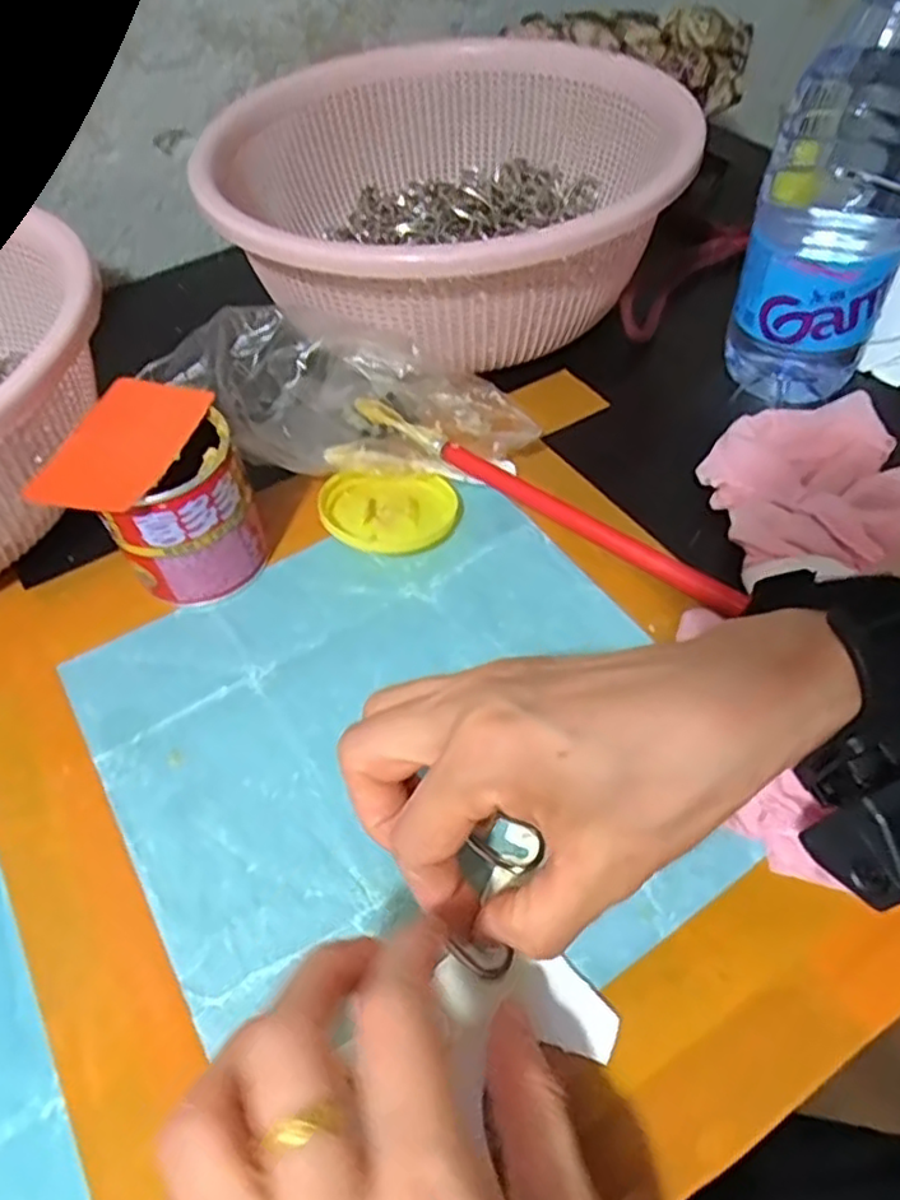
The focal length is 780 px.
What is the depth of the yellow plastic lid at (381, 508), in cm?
38.1
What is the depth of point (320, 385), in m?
0.376
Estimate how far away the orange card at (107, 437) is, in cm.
33.0
